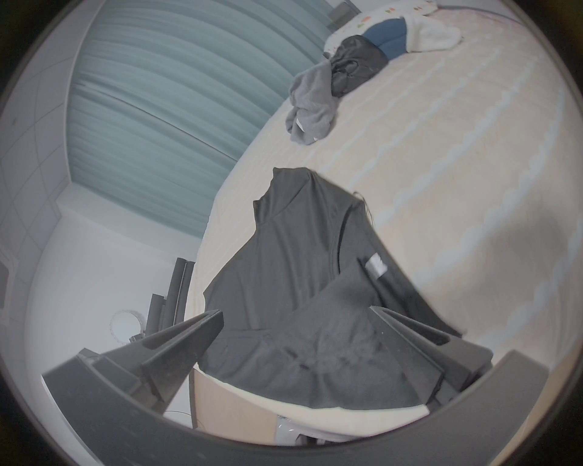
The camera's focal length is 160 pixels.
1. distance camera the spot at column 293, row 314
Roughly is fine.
The spot at column 293, row 314 sits 20 centimeters from the camera.
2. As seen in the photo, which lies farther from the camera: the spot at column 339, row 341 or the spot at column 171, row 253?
Of the spot at column 339, row 341 and the spot at column 171, row 253, the one sitting further away is the spot at column 171, row 253.
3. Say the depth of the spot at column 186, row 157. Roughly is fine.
The spot at column 186, row 157 appears at a camera distance of 146 centimeters.
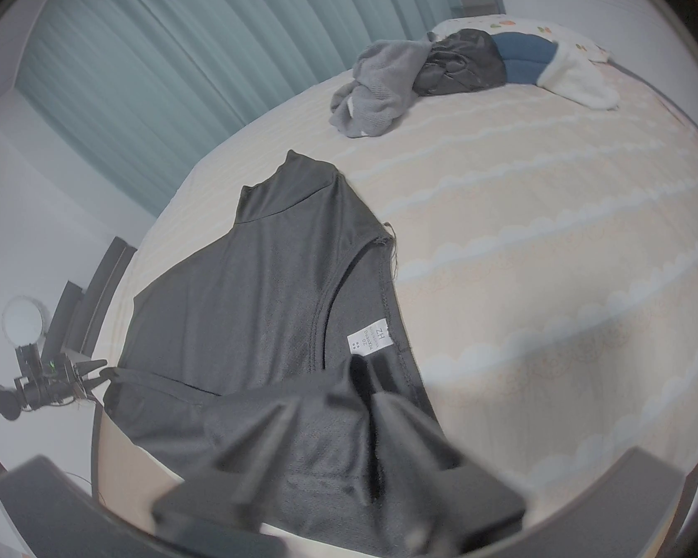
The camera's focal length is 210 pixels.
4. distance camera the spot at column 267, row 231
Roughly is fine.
The spot at column 267, row 231 sits 27 centimeters from the camera.
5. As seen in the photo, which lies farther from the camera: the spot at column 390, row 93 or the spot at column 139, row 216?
Of the spot at column 390, row 93 and the spot at column 139, row 216, the one sitting further away is the spot at column 139, row 216.
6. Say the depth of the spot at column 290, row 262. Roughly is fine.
The spot at column 290, row 262 appears at a camera distance of 22 centimeters.
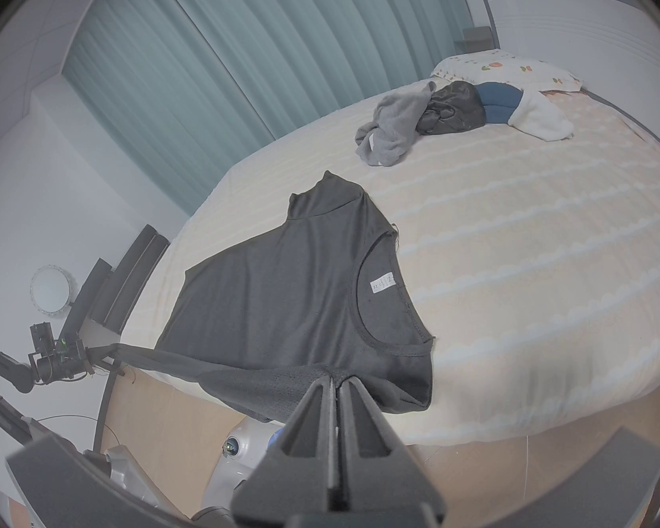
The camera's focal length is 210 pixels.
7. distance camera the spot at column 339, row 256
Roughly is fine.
The spot at column 339, row 256 sits 32 centimeters from the camera.
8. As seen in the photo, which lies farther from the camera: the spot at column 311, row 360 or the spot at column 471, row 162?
Of the spot at column 311, row 360 and the spot at column 471, row 162, the one sitting further away is the spot at column 471, row 162.
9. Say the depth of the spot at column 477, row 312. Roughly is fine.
The spot at column 477, row 312 appears at a camera distance of 19 centimeters.
